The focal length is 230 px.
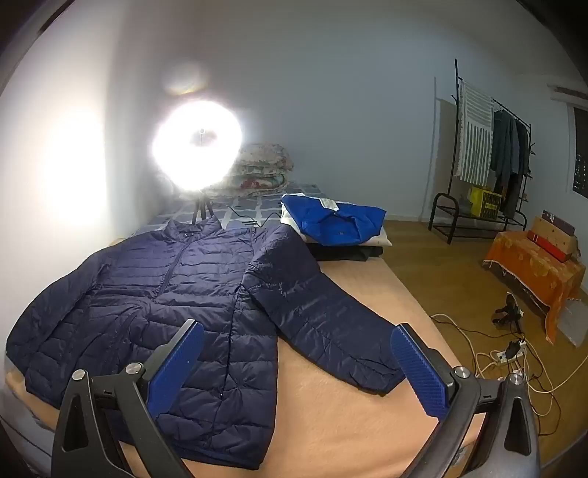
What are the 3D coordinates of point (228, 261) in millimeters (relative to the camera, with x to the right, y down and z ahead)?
(-163, 19, 531)

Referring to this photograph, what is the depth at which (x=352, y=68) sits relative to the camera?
142.9 cm

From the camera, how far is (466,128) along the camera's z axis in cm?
126.1

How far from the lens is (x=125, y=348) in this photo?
0.831 feet

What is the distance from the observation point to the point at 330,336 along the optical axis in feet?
1.170

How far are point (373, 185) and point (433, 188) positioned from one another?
0.706 meters

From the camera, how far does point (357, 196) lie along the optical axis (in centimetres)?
194.6

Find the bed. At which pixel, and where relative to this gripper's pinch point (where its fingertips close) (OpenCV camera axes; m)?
(330,416), offset (0.045, 0.178, 0.110)

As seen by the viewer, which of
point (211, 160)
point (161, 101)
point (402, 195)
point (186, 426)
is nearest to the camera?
point (186, 426)

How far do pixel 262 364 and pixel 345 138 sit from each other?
1.887m

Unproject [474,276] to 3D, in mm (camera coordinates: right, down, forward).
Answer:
(1191, 153, 1147)

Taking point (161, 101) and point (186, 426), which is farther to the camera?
point (161, 101)

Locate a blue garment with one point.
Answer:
(330, 220)

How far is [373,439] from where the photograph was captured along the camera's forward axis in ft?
0.671

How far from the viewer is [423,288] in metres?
1.033

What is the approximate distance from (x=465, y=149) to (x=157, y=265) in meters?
2.152

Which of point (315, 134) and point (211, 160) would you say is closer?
point (211, 160)

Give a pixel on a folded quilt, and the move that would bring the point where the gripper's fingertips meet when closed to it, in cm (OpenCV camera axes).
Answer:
(264, 162), offset (-20.4, -62.3, 123.3)

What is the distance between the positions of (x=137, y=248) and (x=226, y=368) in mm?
494

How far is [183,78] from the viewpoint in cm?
110.8
